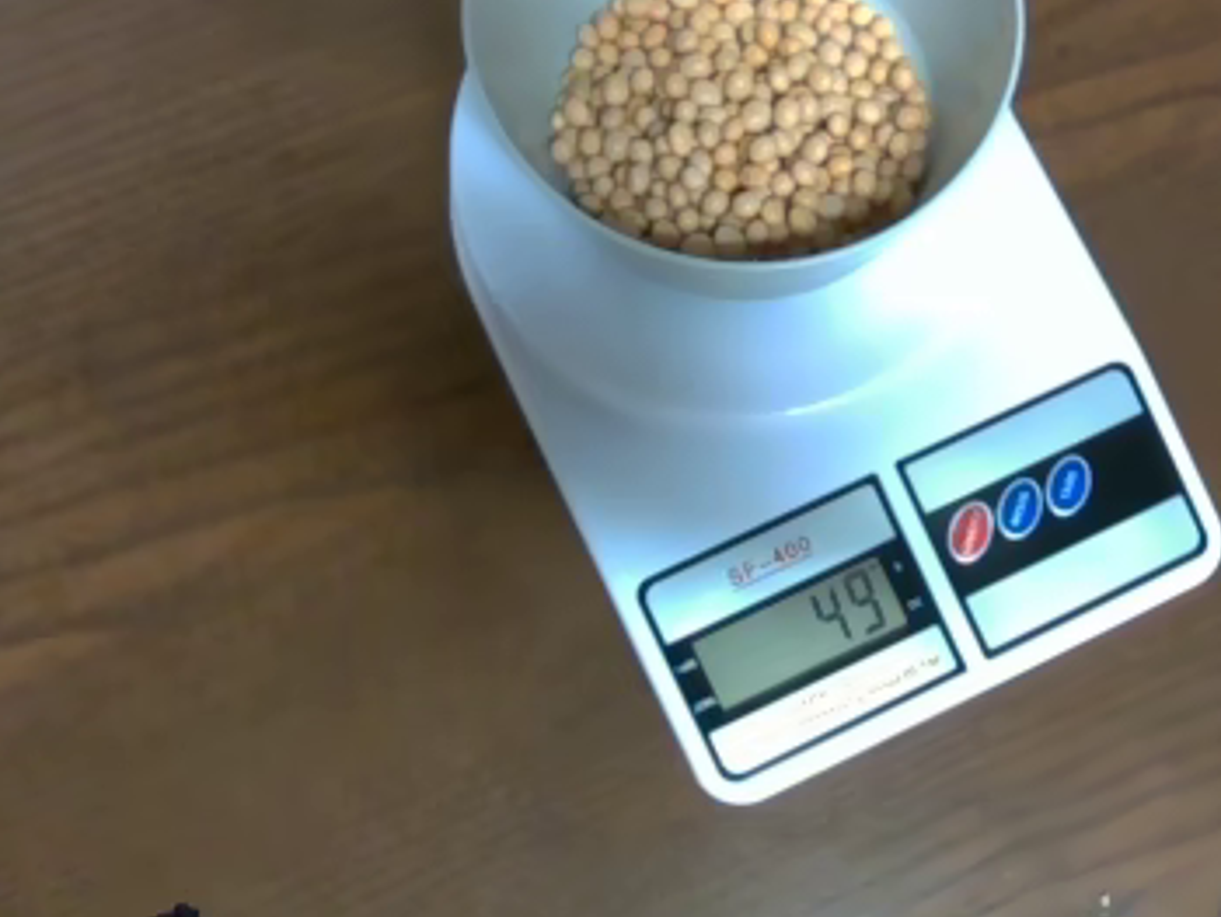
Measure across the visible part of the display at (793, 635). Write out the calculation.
Actual size ≈ 5.1 cm
Opposite edges: (706, 676), (890, 592)
Size in pixels = sqrt((890 - 706)^2 + (676 - 592)^2) = 202 px
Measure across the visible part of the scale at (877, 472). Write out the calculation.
Actual size ≈ 15.1 cm
Opposite edges: (552, 468), (1069, 223)
Size in pixels = sqrt((1069 - 552)^2 + (468 - 223)^2) = 572 px
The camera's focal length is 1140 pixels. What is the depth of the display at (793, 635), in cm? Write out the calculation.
Distance from the camera = focal length * actual size / size in pixels = 1140 * 5.1 / 202 = 28.8 cm
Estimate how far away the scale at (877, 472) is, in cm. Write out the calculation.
Distance from the camera = focal length * actual size / size in pixels = 1140 * 15.1 / 572 = 30.1 cm
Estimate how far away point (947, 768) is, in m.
0.30
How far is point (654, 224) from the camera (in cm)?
26.1
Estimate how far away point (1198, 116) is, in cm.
33.2
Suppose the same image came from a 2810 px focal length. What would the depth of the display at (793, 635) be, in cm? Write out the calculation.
Distance from the camera = focal length * actual size / size in pixels = 2810 * 5.1 / 202 = 70.9 cm
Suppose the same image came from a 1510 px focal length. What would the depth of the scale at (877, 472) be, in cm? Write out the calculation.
Distance from the camera = focal length * actual size / size in pixels = 1510 * 15.1 / 572 = 39.9 cm
